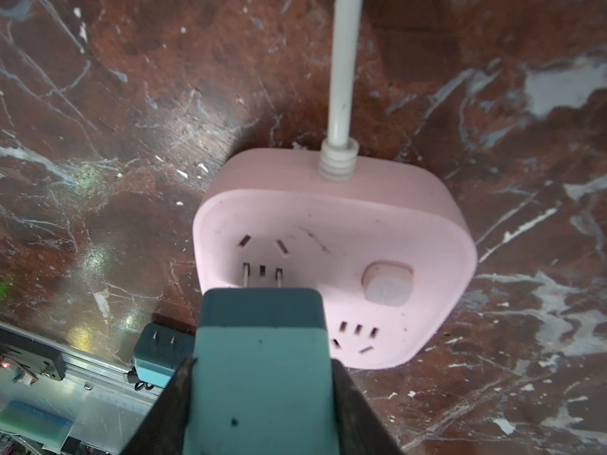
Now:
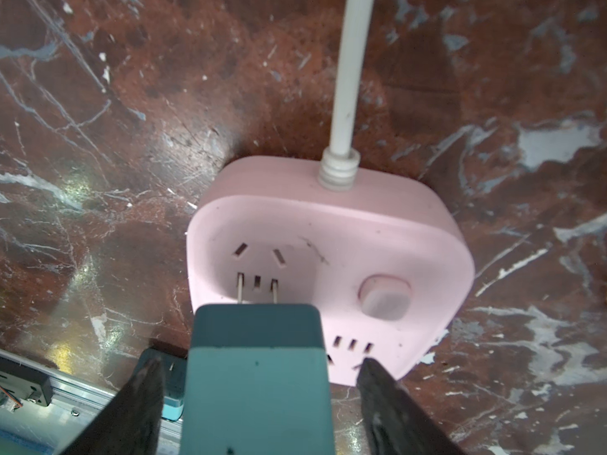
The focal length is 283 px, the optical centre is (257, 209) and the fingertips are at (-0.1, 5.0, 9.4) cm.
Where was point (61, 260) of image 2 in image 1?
[60, 235]
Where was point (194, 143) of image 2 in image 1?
[178, 104]
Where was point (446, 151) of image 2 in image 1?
[444, 101]
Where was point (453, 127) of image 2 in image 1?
[452, 73]
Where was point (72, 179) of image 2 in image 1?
[61, 150]
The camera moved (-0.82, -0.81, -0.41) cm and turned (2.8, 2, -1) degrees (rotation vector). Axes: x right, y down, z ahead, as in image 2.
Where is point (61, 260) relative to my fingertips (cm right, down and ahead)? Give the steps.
Match in image 1: (60, 235)
Lens distortion: small
With the camera's turn undone = (60, 235) rotated by (-2.8, -2, 1) degrees = (43, 246)
Parallax in x = 43 - 61 = -18 px
Pixels from centre = 43 - 257 = -214 px
Depth = (focal length * move right - pixels from centre * move ahead) / parallax = (283 * (-0.82) - (-214) * (-0.41)) / (-18) = (-232.06 - 87.74) / (-18) = -319.8 / (-18) = 17.8 cm
Right of the camera ~ -12.3 cm
Down from the camera ~ 3.0 cm
From the fingertips = (right, down, depth) - fingertips = (-12.3, 3.0, 17.8) - (-0.1, 5.0, 9.4) = (-12.2, -2.0, 8.4) cm
Would the fingertips close on that exact spot? no
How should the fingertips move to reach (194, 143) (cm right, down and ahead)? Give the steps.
Match in image 1: (178, 104)
Lens distortion: small, but non-square pixels can throw off triangulation
Estimated depth ~ 11.3 cm
Right of the camera = (x - centre x) * depth / focal length = (194 - 257) * 11.3 / 283 = -2.5 cm
Down from the camera = (y - centre y) * depth / focal length = (143 - 209) * 11.3 / 283 = -2.6 cm
From the fingertips = (right, down, depth) - fingertips = (-2.5, -2.6, 11.3) - (-0.1, 5.0, 9.4) = (-2.4, -7.6, 1.9) cm
Would the fingertips close on that exact spot? no
